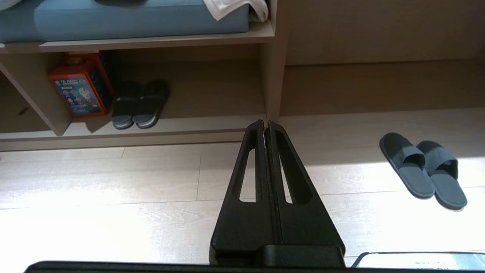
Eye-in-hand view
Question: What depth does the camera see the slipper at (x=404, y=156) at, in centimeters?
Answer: 84.3 centimeters

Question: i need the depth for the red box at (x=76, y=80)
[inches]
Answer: 34.5 inches

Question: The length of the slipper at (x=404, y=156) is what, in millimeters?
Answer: 261 millimeters

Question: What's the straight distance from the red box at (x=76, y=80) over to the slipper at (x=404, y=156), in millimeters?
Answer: 1184 millimeters

